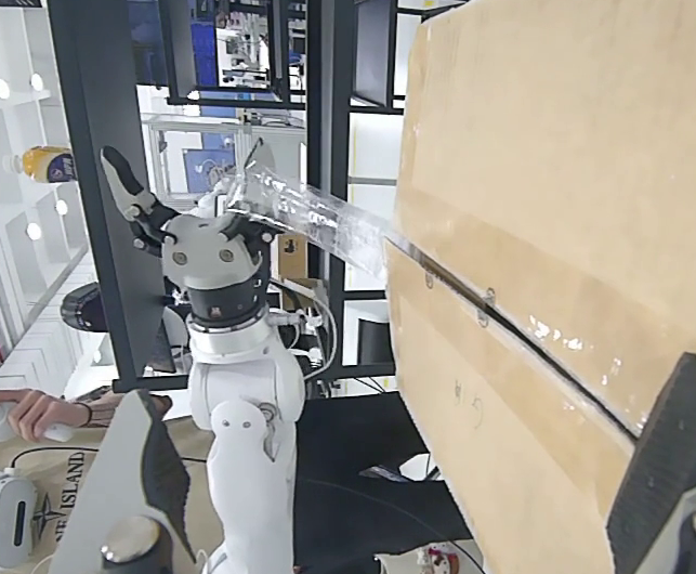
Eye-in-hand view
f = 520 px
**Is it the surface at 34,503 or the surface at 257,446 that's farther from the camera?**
the surface at 34,503

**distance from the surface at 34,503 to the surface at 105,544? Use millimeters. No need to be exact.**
1025 mm

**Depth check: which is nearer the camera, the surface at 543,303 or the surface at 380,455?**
the surface at 543,303

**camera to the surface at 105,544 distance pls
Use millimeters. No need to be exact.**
80 mm

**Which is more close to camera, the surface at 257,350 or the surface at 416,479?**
the surface at 257,350

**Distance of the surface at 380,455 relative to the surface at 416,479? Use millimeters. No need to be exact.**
102 mm

